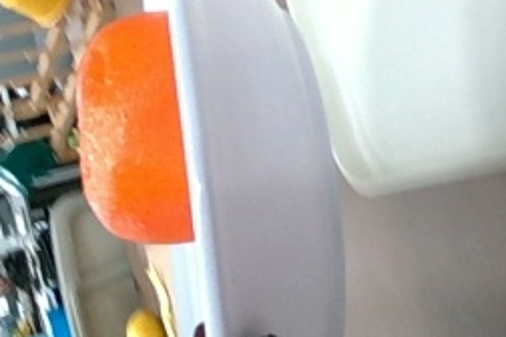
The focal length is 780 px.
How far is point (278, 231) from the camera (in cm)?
15.6
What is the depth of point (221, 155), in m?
0.147
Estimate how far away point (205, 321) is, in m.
0.137
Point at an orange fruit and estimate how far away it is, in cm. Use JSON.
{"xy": [129, 119], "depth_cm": 21.3}
